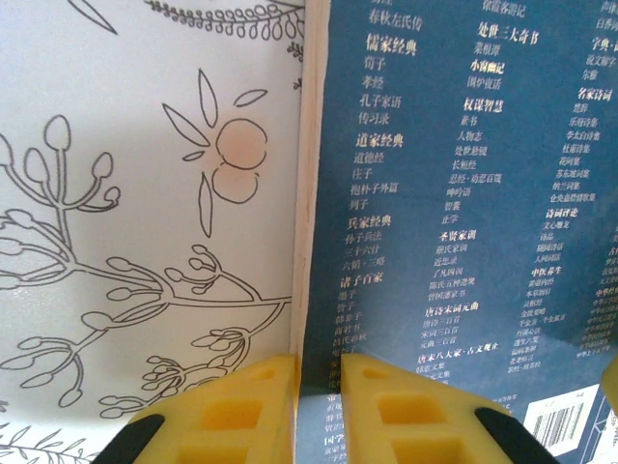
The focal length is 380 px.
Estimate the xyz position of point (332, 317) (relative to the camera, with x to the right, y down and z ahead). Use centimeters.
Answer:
(0.5, 1.9, 8.6)

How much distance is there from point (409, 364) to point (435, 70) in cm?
7.1

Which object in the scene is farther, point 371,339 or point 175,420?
point 371,339

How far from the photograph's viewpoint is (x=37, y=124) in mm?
64

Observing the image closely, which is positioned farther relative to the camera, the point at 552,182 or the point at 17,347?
the point at 552,182

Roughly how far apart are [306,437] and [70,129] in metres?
0.086

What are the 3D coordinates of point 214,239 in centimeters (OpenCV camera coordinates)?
(-2.1, 0.1, 8.1)

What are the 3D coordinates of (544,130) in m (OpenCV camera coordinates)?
(0.055, -0.024, 0.088)

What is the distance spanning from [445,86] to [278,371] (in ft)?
0.225

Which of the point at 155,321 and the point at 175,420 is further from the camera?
the point at 155,321

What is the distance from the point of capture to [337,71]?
0.069 meters

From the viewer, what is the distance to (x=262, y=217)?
8.3 cm

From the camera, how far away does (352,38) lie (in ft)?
0.224

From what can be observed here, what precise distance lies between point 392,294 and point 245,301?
0.113ft

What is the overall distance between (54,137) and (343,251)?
2.30 inches

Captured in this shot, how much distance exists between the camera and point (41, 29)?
61 millimetres

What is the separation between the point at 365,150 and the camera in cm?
7.6

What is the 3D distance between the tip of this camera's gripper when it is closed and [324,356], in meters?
0.007

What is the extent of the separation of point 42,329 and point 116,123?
0.044 meters

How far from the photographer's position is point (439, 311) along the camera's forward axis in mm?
95

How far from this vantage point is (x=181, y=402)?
6.8 cm

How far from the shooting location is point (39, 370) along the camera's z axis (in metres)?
0.077

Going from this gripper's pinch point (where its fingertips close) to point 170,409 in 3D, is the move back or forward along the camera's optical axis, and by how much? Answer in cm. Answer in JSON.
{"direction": "back", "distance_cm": 2.9}

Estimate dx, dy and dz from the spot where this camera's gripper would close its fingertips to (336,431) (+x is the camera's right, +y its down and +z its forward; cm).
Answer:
(0.4, 1.7, 0.3)

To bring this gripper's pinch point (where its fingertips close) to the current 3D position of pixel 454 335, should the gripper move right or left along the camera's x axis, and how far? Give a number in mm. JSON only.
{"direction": "right", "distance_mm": 36}
